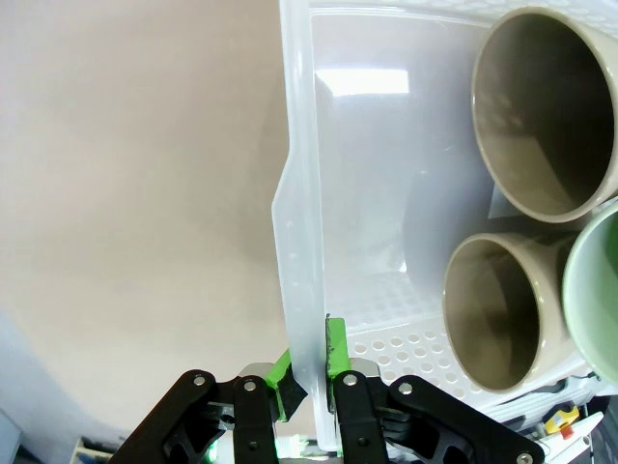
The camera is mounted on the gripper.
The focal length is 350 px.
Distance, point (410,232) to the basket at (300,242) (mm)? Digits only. 129
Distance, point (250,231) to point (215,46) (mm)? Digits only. 110
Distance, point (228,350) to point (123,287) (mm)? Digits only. 97
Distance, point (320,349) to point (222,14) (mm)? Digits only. 161
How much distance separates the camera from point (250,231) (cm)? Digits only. 21.3
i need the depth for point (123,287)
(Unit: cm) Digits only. 23.3
